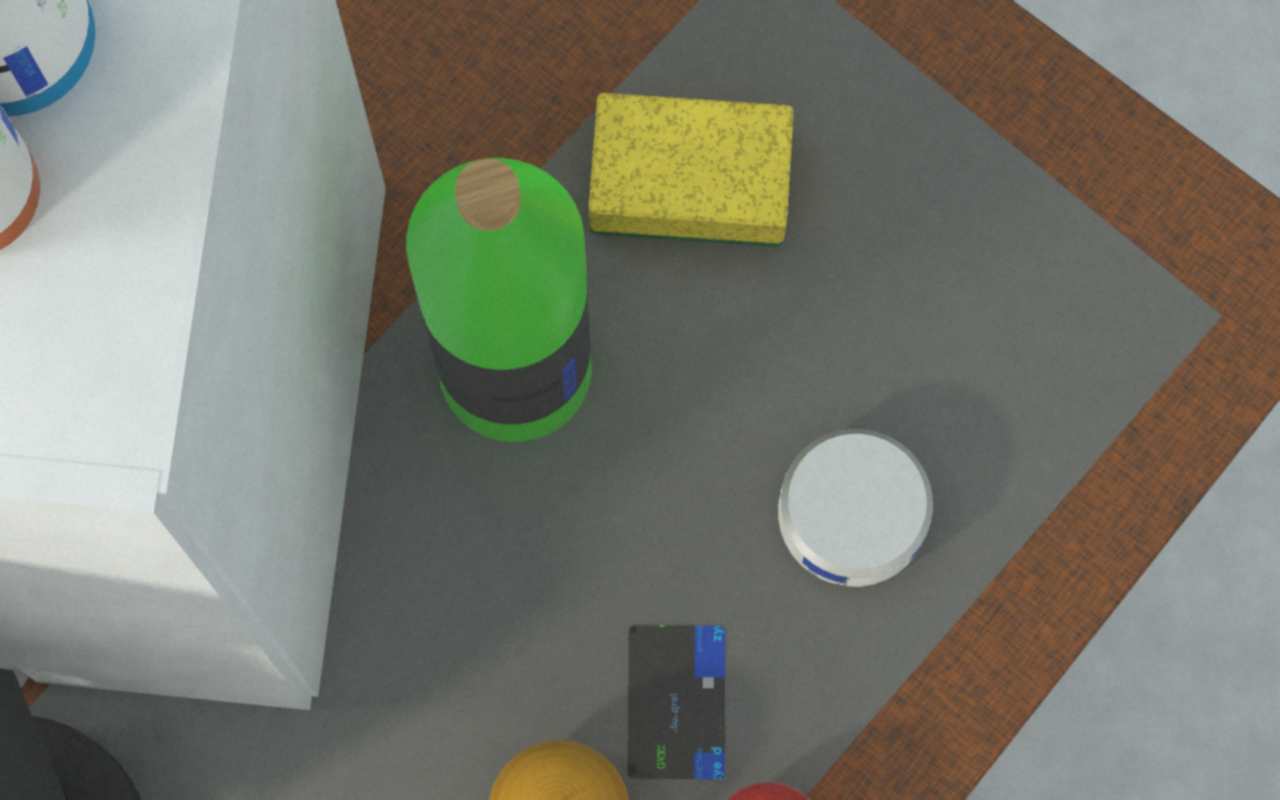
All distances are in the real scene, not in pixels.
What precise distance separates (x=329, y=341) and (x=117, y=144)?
371mm

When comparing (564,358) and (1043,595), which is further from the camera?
(1043,595)

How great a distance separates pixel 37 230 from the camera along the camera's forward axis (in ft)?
3.441

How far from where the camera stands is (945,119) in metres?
1.603

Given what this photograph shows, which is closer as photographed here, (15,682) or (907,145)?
(15,682)

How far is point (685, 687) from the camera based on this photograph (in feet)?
4.971

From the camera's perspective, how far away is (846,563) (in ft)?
4.917

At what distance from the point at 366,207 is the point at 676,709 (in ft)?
1.081

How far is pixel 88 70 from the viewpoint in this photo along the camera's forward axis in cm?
106.6

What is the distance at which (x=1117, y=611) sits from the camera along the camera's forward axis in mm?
2170

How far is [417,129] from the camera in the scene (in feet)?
5.254

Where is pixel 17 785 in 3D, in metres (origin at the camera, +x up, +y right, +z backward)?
(-0.187, -0.302, -1.315)

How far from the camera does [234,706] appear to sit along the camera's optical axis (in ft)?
4.963

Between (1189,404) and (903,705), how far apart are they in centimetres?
24.3

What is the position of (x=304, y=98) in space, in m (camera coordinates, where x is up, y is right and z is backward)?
(0.140, -0.156, -1.259)

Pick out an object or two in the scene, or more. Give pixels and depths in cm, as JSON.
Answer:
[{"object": "card", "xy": [676, 702], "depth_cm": 151.3}, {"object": "can", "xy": [855, 507], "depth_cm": 150.7}]

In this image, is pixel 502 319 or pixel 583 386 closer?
pixel 502 319

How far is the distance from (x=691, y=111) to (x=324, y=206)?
0.287 meters
